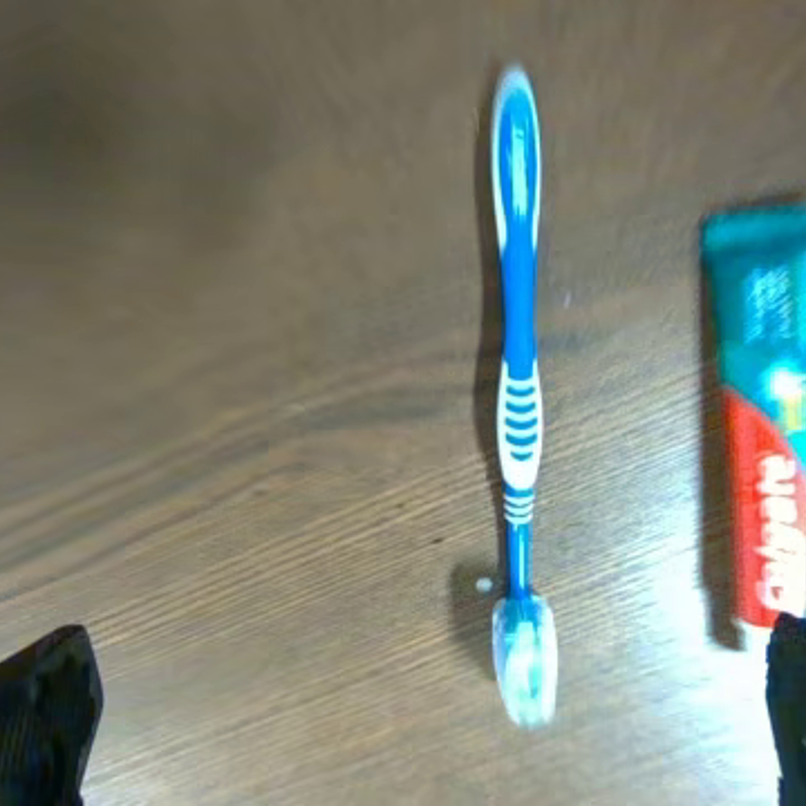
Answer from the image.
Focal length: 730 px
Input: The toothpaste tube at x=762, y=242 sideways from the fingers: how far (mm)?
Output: Right by 105 millimetres.
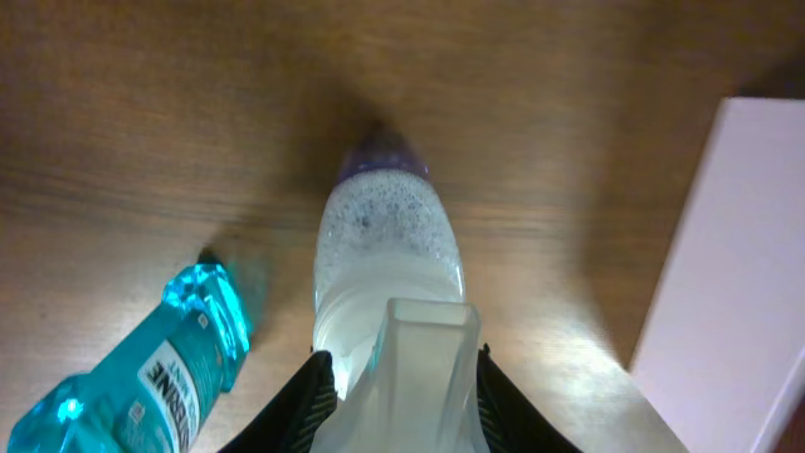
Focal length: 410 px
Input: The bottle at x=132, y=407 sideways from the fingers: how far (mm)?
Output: Left by 102 millimetres.
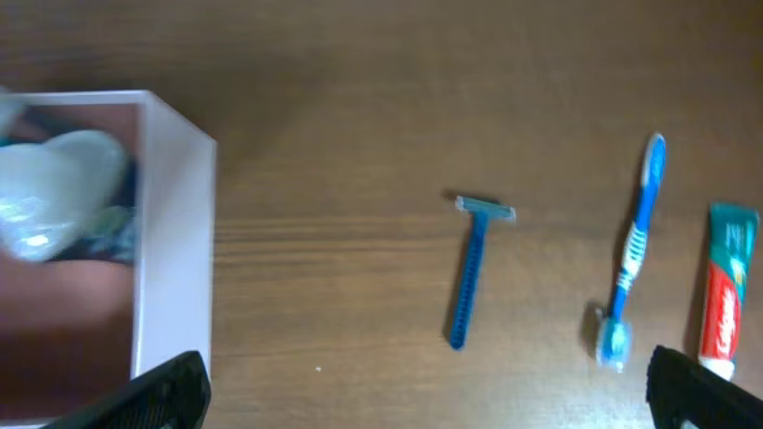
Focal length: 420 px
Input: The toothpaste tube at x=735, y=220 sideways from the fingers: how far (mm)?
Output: Right by 258 millimetres.
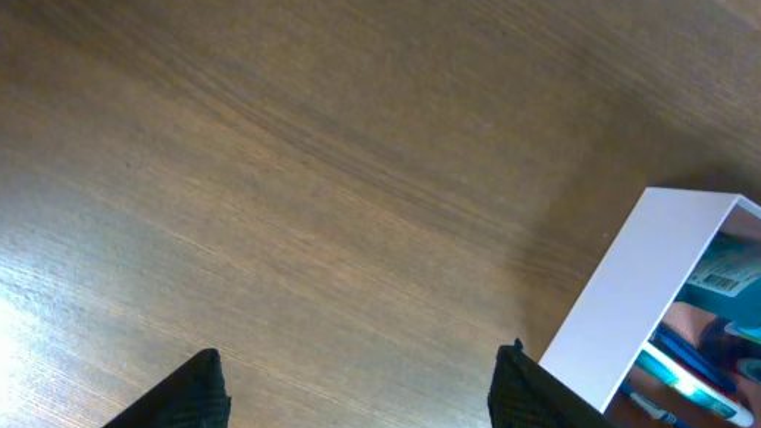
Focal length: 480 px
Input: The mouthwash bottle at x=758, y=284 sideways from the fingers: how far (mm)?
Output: Right by 260 millimetres.
